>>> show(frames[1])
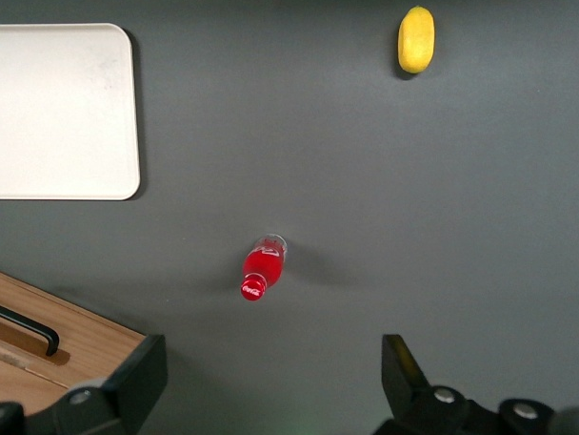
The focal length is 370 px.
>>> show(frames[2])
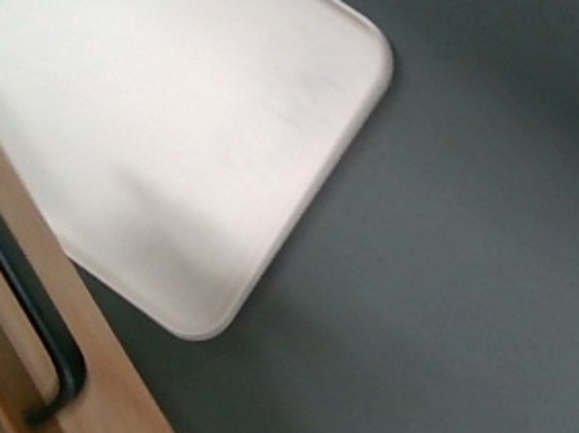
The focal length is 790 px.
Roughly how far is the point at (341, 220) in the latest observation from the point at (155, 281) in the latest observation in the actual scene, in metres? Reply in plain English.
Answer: approx 0.151 m
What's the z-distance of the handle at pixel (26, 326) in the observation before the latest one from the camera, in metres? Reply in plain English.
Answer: About 0.524 m.
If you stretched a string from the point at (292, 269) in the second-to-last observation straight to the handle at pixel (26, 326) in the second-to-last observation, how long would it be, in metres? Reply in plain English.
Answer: ~0.397 m
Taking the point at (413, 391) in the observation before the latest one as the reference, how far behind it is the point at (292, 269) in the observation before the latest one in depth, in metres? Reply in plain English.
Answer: Just about 0.505 m.
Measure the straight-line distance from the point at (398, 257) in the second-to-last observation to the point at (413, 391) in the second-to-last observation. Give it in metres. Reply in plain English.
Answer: My estimate is 0.514 m.
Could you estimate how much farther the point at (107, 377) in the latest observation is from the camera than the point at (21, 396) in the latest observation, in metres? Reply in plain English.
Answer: Around 0.056 m deeper.
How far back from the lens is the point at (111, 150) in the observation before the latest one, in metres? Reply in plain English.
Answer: It's roughly 0.593 m from the lens.
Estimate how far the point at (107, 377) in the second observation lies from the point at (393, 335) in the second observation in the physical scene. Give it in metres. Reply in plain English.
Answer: Roughly 0.245 m.
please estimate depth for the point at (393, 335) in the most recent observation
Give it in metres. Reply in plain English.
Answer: It's roughly 0.568 m from the lens.
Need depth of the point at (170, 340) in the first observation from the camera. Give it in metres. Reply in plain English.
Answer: I'd say 0.640 m.
